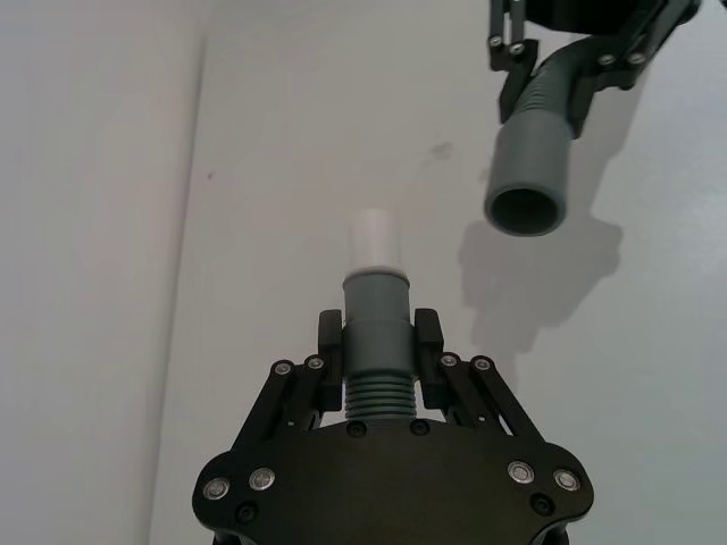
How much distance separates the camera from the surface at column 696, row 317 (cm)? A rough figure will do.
Its depth is about 23 cm.
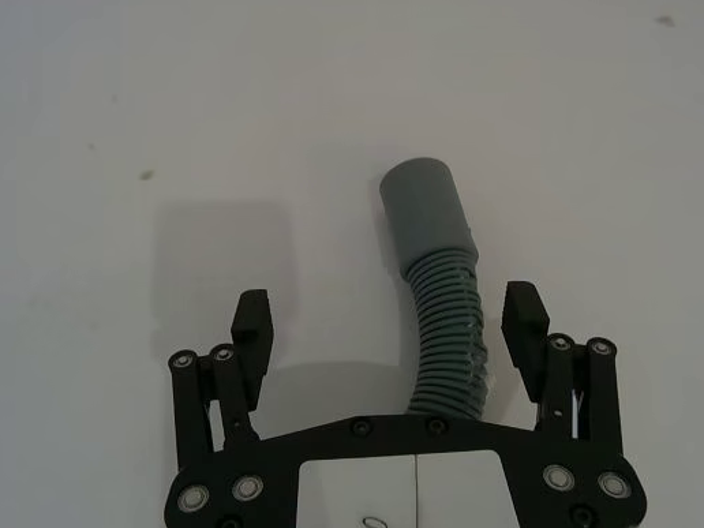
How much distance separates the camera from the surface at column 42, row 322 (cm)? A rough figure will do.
Its depth is about 18 cm.
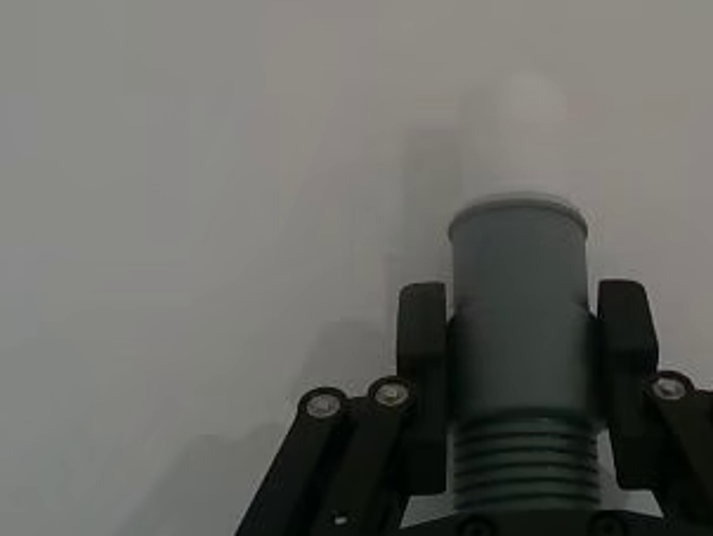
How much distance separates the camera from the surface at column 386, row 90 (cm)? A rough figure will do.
Its depth is about 19 cm.
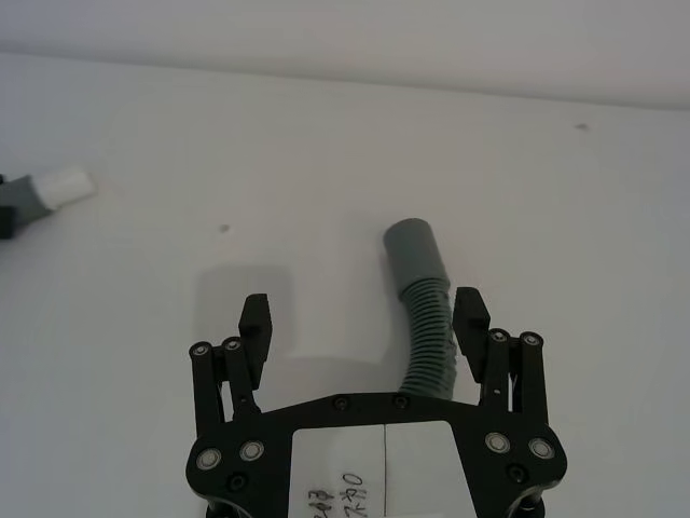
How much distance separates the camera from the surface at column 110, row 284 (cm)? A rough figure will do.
Its depth is about 22 cm.
